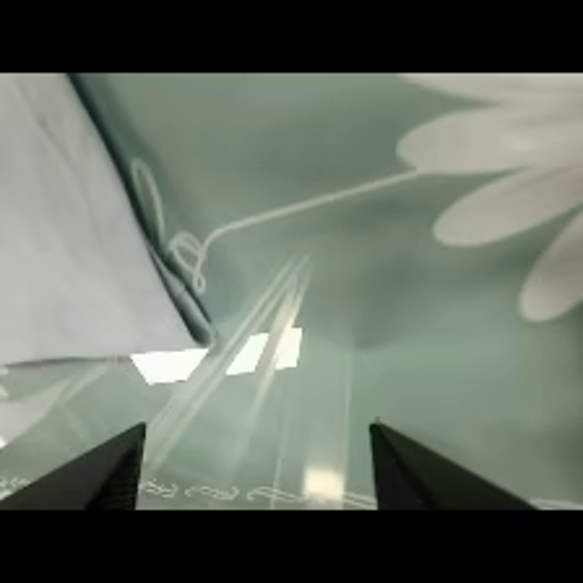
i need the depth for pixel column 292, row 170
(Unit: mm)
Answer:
around 167 mm
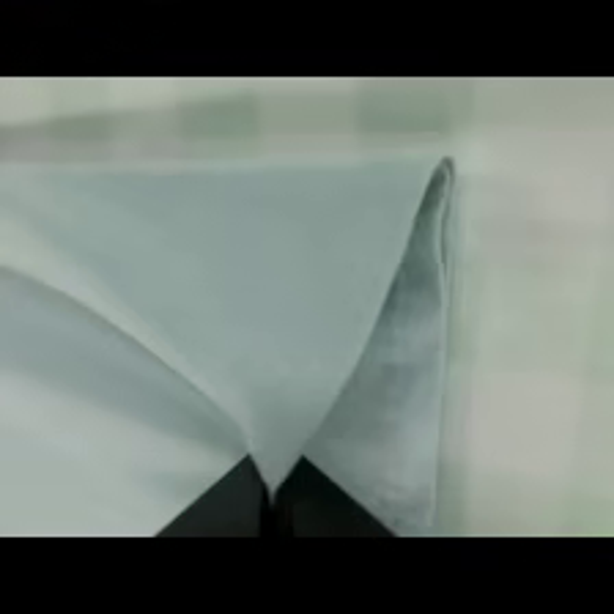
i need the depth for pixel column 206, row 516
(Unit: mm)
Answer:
around 141 mm
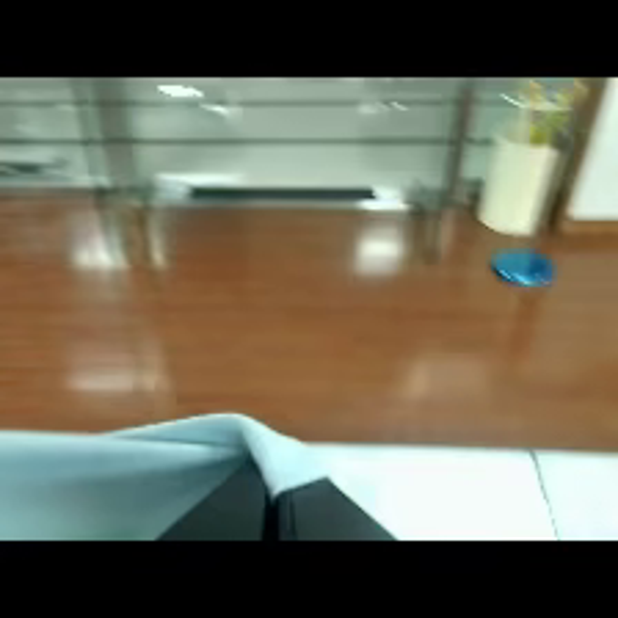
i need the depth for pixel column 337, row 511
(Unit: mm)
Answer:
around 147 mm
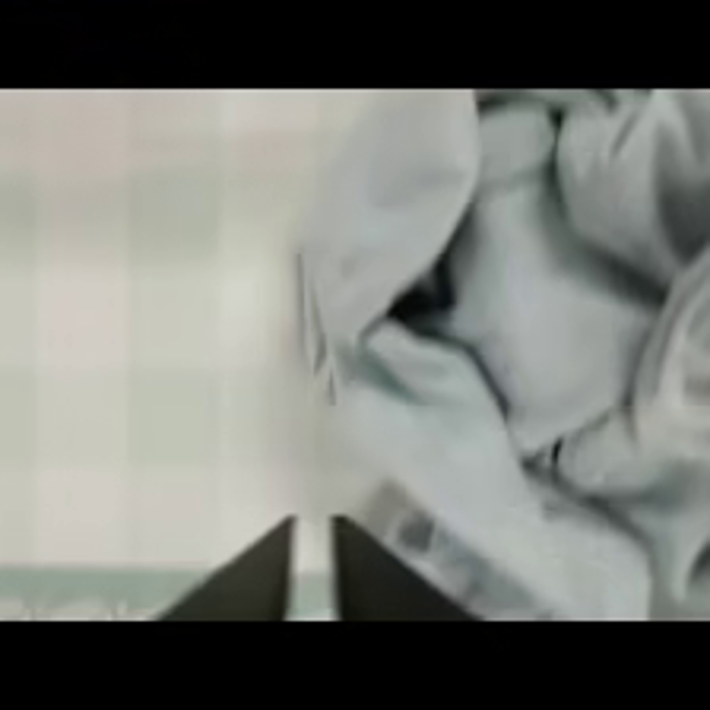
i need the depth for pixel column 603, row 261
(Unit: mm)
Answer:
around 261 mm
